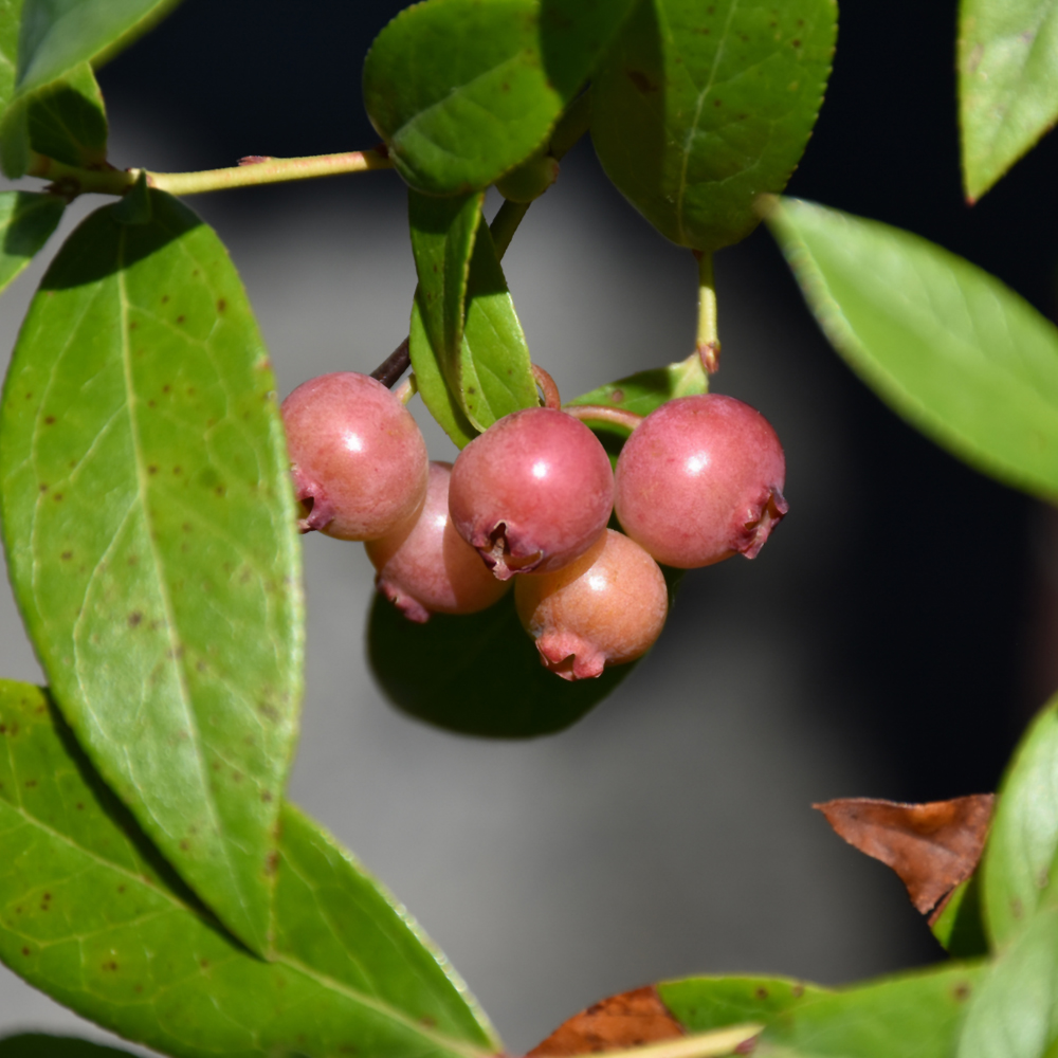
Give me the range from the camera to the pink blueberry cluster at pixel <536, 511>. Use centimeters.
10.7
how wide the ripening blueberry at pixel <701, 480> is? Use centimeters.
1.2
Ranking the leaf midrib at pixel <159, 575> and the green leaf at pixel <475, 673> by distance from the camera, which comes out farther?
green leaf
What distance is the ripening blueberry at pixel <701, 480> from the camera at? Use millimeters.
112
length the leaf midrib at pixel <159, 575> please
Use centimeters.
4.3
